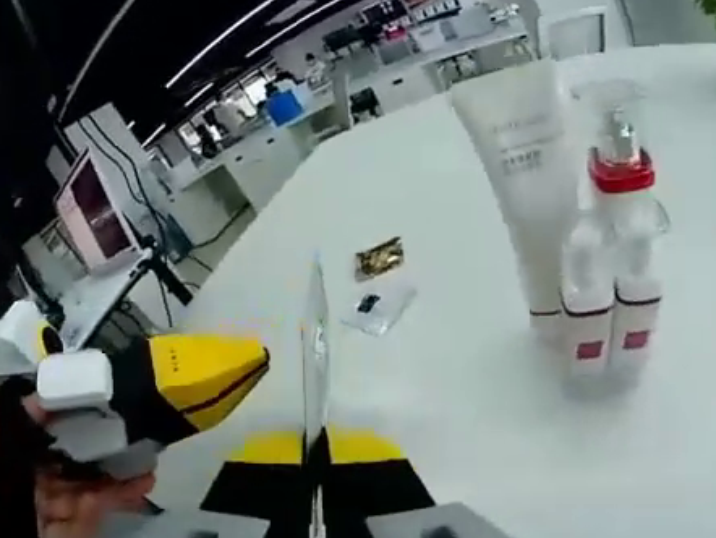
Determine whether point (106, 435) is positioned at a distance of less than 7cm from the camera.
nope
